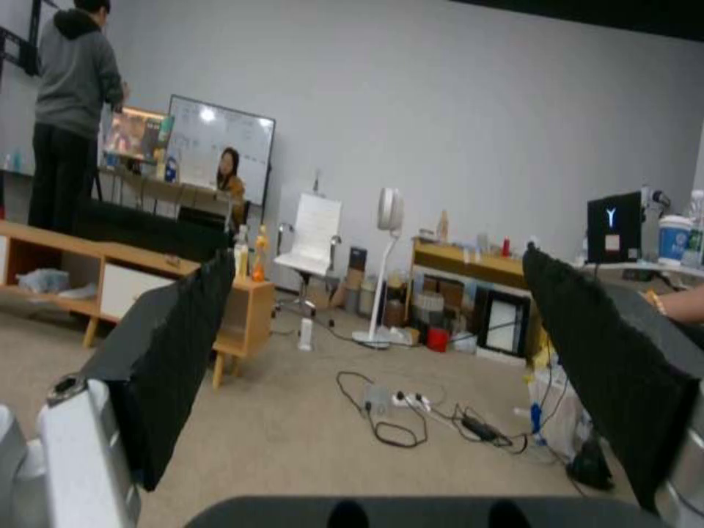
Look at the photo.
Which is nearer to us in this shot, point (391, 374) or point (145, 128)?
Point (391, 374)
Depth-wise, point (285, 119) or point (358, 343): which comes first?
Point (358, 343)
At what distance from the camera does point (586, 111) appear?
4.34 m
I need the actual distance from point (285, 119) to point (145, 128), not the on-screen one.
1.91 m
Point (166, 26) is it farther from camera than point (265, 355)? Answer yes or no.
Yes
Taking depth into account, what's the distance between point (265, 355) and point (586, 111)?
4.38 m
